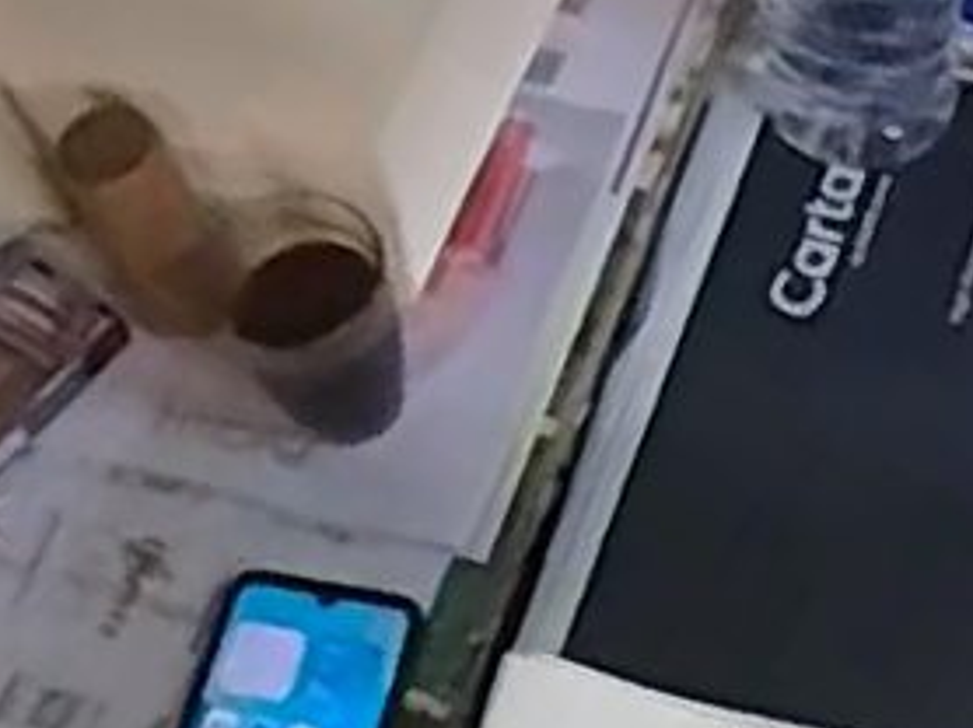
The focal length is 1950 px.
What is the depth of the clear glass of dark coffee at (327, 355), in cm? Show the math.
Endpoints: (330, 240), (330, 443)
Actual size ≈ 7.9 cm
Size in the image = 443 - 240 = 203 px
Distance = focal length * actual size / size in the image = 1950 * 7.9 / 203 = 75.9 cm
